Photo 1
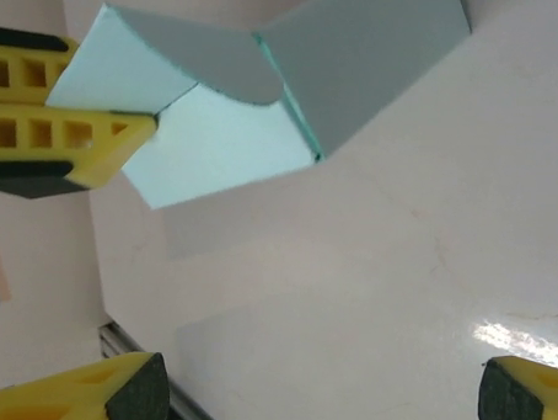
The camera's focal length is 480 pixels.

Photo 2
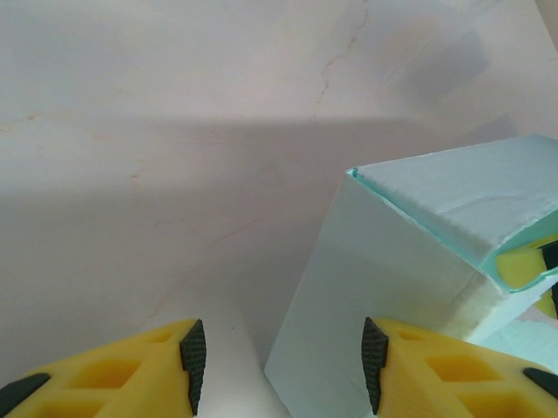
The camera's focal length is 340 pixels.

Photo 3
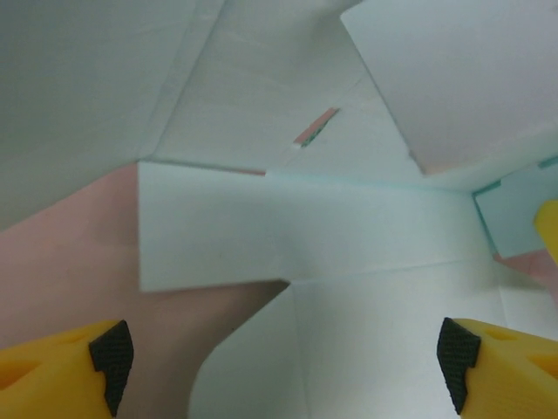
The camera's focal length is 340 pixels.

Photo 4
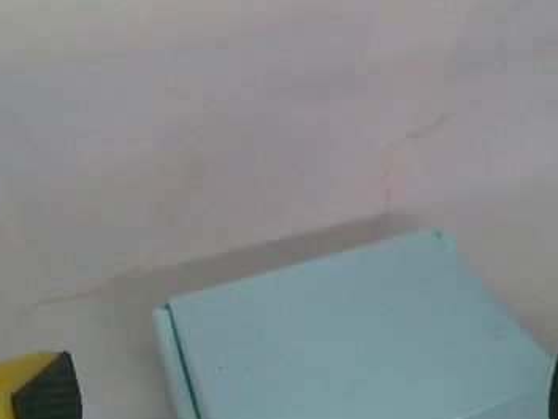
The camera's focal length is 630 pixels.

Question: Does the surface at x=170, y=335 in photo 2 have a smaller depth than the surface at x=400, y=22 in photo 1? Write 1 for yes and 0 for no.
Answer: 1

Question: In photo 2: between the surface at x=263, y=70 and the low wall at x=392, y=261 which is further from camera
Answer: surface at x=263, y=70

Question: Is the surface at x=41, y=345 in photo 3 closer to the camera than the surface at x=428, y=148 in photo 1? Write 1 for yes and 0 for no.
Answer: 1

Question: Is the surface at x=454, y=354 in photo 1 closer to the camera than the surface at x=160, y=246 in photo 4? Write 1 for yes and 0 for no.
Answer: 1

